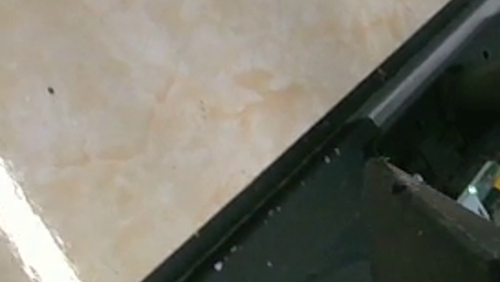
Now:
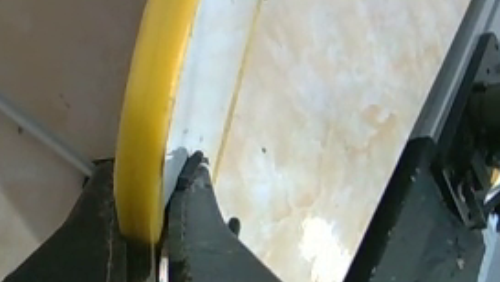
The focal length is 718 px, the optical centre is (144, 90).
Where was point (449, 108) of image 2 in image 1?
[410, 92]
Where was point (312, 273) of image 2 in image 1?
[117, 233]
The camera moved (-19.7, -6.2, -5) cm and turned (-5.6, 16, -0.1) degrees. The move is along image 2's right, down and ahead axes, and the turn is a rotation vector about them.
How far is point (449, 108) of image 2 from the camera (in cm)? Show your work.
In image 1: (410, 92)
Lens distortion: small
Corrected for the turn = (410, 92) rotated by (5.6, -16, 0.1) degrees = (199, 23)
Parallax in x = 199 - 449 = -250 px
Pixels from centre = 199 - 144 = 55 px
Depth = (focal length · move right - pixels from centre · move ahead) / parallax = (718 · (-19.7) - 55 · (-5)) / (-250) = (-14144.6 - (-275)) / (-250) = -13869.6 / (-250) = 55.5 cm
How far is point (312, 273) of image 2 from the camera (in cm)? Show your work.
In image 1: (117, 233)
Lens distortion: small
Corrected for the turn = (117, 233) rotated by (5.6, -16, 0.1) degrees = (-90, 166)
Parallax in x = -90 - 312 = -402 px
Pixels from centre = -90 - 144 = -234 px
Depth = (focal length · move right - pixels from centre · move ahead) / parallax = (718 · (-19.7) - (-234) · (-5)) / (-402) = (-14144.6 - 1170) / (-402) = -15314.6 / (-402) = 38.1 cm
